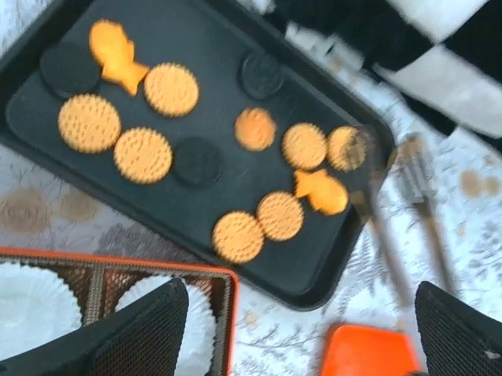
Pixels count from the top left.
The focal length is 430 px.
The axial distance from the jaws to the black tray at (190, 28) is 34.4 centimeters.
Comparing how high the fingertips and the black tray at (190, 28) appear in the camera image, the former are lower.
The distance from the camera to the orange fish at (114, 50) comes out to 37.5 centimeters.
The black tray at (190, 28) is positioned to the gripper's left.
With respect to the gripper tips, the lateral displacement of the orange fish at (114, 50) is 17.0 centimeters left.
